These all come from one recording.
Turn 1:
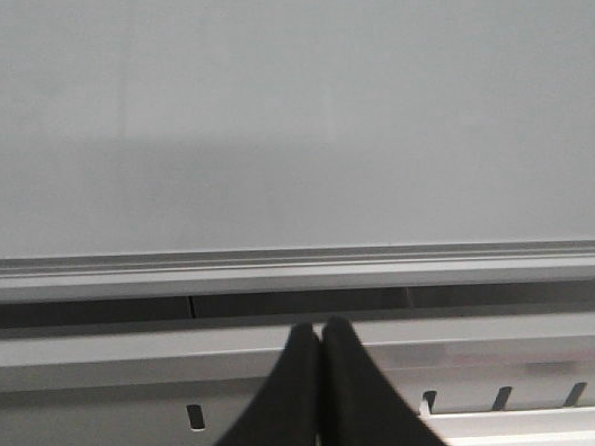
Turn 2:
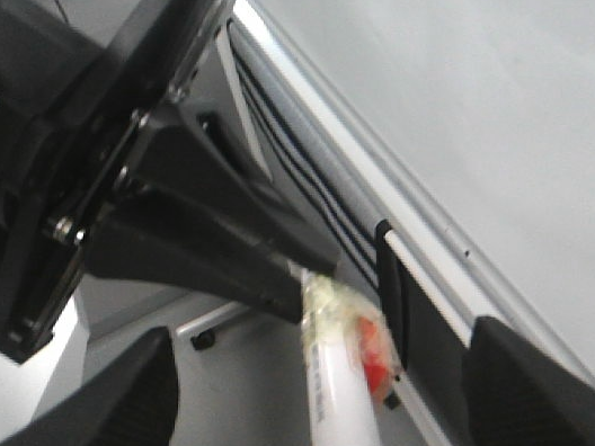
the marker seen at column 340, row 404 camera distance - 4.6 in
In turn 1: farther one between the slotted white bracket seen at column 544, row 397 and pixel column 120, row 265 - the slotted white bracket seen at column 544, row 397
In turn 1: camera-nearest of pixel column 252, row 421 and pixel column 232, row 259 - pixel column 252, row 421
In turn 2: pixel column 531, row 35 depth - 7.9 in
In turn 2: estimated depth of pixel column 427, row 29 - 10.5 in
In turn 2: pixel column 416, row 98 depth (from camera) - 11.9 in
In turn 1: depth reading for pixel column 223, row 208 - 8.8 in
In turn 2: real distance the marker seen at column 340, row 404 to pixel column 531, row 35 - 6.2 in
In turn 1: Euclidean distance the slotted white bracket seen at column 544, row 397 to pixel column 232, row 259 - 7.9 in
